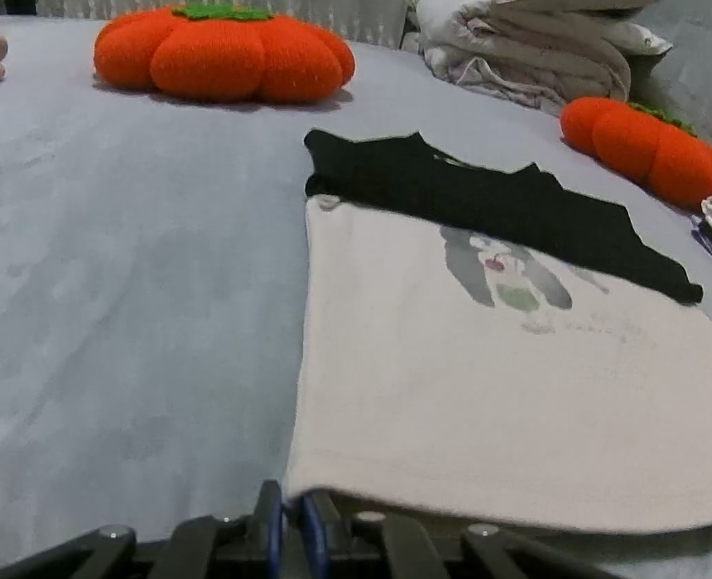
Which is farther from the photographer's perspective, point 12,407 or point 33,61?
point 33,61

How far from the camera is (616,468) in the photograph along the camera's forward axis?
0.732ft

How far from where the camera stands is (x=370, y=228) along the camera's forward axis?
374mm

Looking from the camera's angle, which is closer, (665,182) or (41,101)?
(41,101)

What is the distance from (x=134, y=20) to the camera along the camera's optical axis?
0.63 meters

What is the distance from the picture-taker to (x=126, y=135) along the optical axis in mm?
456

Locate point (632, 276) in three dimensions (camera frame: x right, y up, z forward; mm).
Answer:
(259, 22, 434)

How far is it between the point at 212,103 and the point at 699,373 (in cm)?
59.4

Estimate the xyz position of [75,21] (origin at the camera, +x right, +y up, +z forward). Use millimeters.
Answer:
(-801, 857, 1245)

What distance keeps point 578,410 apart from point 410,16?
2.58 m

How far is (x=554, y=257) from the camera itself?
42.2 centimetres

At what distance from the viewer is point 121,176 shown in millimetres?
377

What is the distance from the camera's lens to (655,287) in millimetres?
435

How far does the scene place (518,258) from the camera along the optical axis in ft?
1.30

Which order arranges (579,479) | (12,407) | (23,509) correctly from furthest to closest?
1. (579,479)
2. (12,407)
3. (23,509)

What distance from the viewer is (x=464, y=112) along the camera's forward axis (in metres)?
0.89

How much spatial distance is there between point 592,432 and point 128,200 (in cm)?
33.4

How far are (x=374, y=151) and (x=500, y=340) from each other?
0.912 feet

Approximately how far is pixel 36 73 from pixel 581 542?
0.89m

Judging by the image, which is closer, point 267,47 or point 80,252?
point 80,252

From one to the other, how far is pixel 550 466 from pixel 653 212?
0.64 meters

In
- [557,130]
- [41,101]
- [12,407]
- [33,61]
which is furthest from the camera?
[557,130]

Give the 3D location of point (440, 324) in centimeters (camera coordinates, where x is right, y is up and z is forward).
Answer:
(4.8, -1.9, 29.2)
